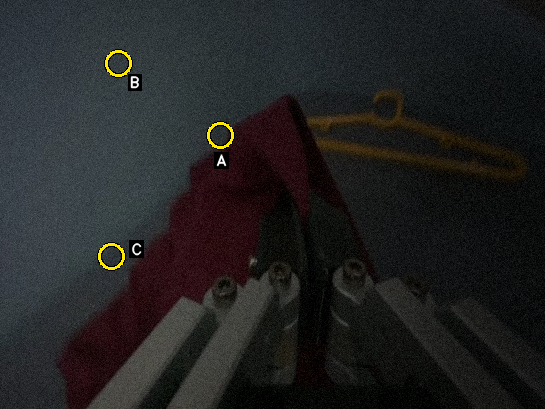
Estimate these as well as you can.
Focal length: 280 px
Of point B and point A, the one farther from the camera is point A.
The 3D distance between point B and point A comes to 235 mm.
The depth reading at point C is 515 mm.
